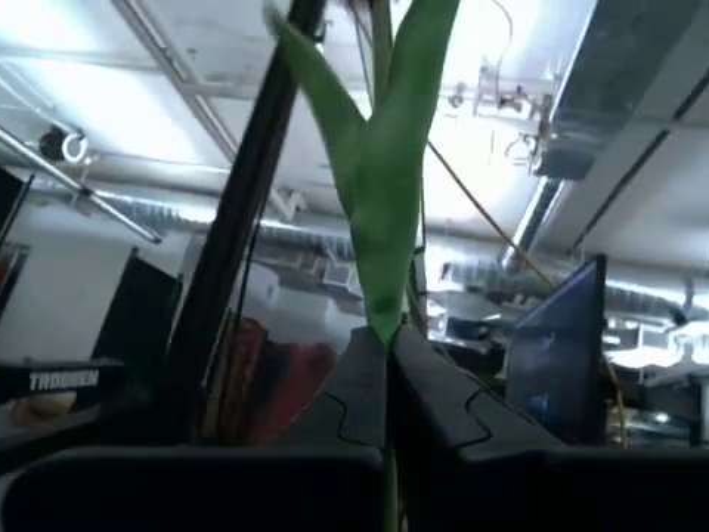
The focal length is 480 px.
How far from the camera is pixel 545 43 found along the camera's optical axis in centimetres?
243.5

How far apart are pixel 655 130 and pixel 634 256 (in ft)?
5.341

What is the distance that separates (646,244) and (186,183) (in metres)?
4.231

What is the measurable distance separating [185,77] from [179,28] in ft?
1.300

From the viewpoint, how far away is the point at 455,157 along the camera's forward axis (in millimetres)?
3340

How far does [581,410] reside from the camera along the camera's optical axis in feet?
2.558

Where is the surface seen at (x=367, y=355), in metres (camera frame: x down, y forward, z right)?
(0.017, 0.089, 0.002)

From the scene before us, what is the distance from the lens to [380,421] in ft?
0.211

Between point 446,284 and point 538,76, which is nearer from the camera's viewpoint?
point 538,76

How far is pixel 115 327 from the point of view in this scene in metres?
2.965

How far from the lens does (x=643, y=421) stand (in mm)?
4604

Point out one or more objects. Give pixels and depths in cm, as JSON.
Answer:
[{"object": "green tulip stem", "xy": [384, 192], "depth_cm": 10.8}]

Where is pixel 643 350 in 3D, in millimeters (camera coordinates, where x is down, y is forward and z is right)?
(820, 4661, 2778)

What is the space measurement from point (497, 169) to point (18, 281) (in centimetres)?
488.1

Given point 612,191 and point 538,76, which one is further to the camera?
point 612,191

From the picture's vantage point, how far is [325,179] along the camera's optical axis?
434.9 centimetres

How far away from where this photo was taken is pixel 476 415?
66 mm

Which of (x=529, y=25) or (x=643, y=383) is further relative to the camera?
(x=643, y=383)
